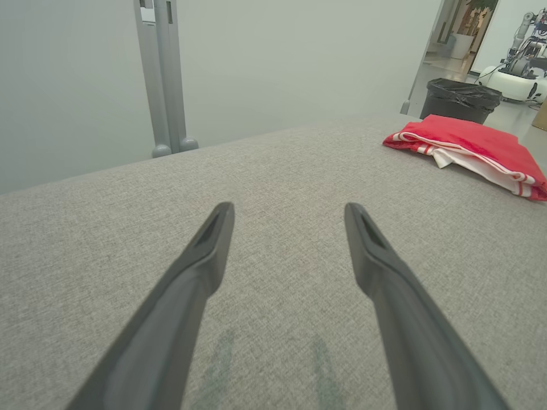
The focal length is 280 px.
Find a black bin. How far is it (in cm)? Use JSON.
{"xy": [458, 100], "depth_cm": 107.1}
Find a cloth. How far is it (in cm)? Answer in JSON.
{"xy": [458, 141], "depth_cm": 36.0}
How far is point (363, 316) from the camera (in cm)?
16.0
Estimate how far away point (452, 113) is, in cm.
110.1
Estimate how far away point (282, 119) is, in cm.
79.7
